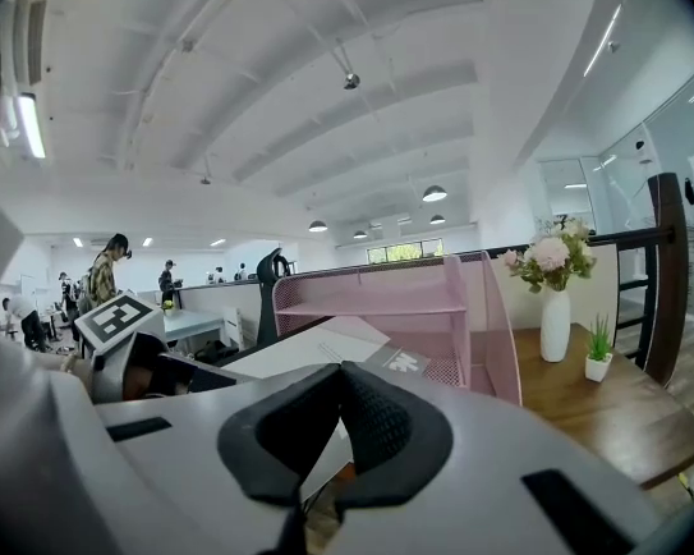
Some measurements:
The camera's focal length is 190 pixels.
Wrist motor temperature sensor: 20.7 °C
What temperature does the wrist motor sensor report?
The wrist motor sensor reports 20.7 °C.
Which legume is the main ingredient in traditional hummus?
Chickpeas
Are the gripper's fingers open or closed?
The gripper looks closed, with its fingertips meeting.
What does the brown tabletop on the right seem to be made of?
It seems to be made of wood.
Please tell me the depth of point (202, 117) as seen from the camera. (Unit: centimeters)
196.8
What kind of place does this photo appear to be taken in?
It appears to be a large, open indoor workspace with white walls and a white ceiling.
Estimate the camera's range to the spot at (306, 349). (Unit: centimeters)
19.3
